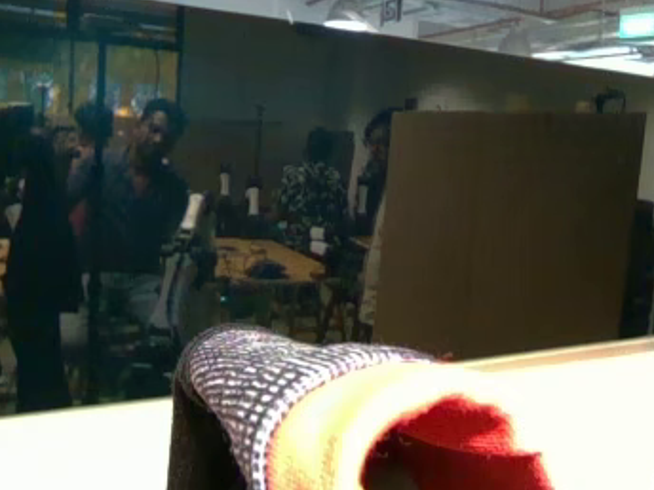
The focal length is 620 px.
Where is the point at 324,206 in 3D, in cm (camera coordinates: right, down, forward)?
(-0.4, -4.9, 77.0)

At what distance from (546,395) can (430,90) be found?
1.613ft

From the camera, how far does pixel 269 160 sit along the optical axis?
726mm

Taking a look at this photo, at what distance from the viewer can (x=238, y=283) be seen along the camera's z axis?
0.733m

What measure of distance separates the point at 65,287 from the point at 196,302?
5.65 inches

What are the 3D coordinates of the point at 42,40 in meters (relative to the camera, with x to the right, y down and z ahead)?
(-0.283, -0.204, 0.598)

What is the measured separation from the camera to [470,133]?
33.76 inches

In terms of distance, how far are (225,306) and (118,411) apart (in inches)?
6.37

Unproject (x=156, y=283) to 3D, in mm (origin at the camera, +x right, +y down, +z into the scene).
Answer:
(-190, 43, 688)

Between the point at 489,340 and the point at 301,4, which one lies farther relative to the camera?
the point at 489,340

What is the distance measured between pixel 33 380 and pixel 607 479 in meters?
0.894

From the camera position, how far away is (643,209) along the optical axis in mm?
1031

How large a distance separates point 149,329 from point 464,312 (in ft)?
1.475

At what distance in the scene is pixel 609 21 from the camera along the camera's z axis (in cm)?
94.1

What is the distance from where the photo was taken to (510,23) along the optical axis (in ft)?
2.830

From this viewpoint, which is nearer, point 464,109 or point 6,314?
point 6,314

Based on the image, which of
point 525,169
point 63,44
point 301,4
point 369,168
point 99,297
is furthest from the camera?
point 525,169

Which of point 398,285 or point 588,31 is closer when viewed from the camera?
point 398,285

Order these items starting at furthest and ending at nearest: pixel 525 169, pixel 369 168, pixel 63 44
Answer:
pixel 525 169
pixel 369 168
pixel 63 44

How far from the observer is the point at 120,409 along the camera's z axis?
2.168ft

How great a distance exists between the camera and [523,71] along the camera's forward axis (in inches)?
34.83

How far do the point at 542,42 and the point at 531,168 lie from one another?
0.183 meters

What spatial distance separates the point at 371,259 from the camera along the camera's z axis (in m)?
0.815
